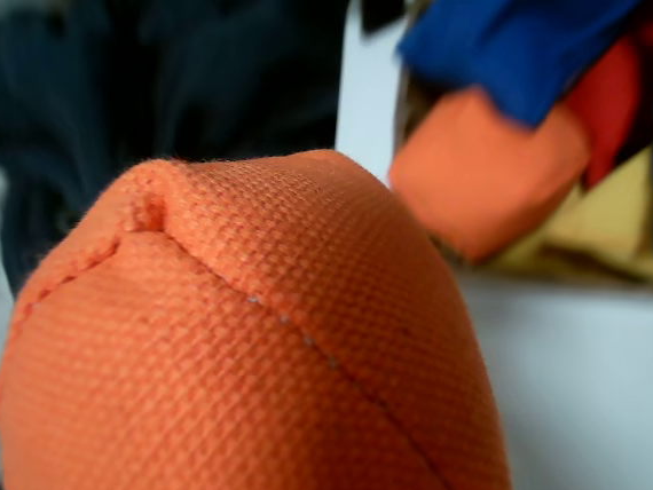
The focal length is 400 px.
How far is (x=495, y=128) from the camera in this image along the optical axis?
0.520ft

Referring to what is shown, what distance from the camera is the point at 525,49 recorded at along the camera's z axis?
149mm

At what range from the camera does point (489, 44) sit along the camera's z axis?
0.506 feet

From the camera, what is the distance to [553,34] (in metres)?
0.148

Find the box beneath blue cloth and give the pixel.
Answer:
(615, 211)

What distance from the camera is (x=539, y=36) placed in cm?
14.8

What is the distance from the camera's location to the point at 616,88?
154 millimetres

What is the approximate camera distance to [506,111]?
0.155 metres

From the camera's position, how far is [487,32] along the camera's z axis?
15.2cm
